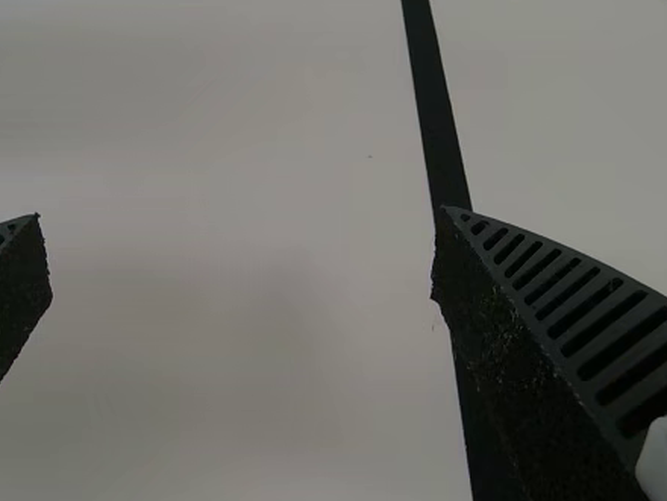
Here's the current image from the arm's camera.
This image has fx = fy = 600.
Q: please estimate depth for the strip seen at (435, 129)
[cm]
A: 42.5 centimeters
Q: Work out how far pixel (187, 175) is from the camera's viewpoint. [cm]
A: 38.1 centimeters
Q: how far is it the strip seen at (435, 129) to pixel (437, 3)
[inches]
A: 6.5 inches
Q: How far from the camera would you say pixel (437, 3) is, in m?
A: 0.523 meters
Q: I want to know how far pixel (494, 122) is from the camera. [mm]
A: 435 millimeters
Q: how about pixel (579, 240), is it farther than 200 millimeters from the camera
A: yes
